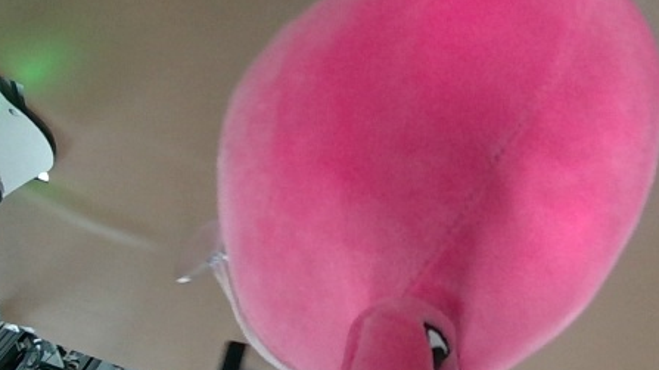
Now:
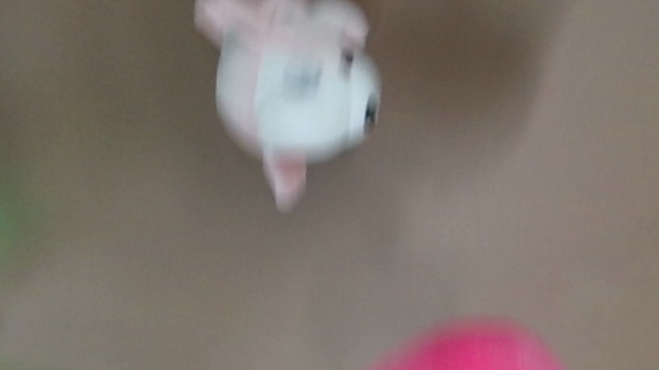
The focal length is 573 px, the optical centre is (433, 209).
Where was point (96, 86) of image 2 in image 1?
out of view
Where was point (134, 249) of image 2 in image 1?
[198, 104]
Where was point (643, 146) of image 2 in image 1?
out of view
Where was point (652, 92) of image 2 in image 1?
out of view
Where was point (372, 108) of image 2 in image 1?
out of view
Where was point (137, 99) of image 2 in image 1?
out of view
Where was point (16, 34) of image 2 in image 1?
out of view
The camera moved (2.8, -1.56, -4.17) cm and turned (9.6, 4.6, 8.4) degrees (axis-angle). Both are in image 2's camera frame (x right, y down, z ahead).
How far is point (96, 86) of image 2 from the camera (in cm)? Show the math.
In image 1: out of view, so can't triangulate
Depth by eye ≈ 55.5 cm
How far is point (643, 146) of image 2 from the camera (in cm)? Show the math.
In image 1: out of view, so can't triangulate
Depth by eye ≈ 56.3 cm
